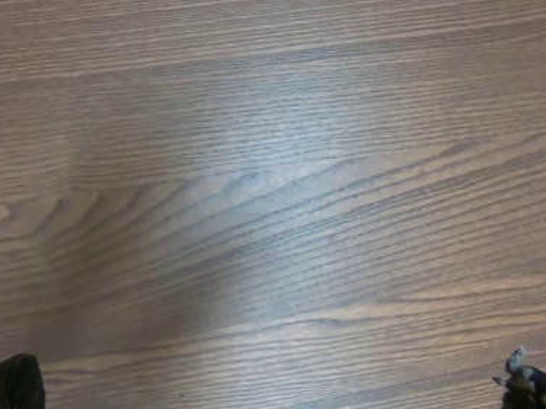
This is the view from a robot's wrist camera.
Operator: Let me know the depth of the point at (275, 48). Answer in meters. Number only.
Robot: 0.381
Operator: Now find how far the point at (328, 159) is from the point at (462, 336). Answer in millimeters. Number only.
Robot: 192
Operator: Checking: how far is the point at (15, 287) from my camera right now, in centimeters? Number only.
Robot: 35.1
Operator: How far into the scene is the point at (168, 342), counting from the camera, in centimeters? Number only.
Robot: 36.6
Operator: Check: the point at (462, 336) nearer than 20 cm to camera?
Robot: no
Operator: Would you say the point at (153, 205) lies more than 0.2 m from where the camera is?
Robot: yes
